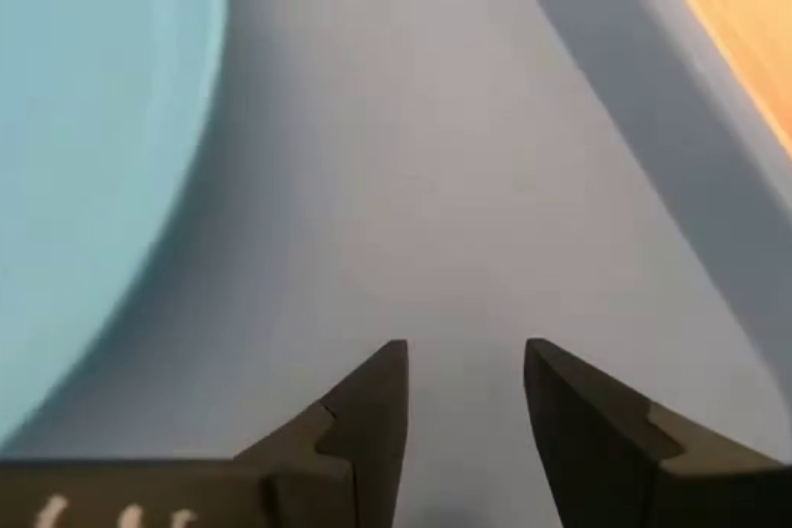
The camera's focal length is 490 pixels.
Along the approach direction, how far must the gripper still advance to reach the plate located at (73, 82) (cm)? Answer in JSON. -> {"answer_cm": 3.5}
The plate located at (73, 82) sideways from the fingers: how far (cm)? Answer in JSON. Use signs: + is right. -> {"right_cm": -9.7}
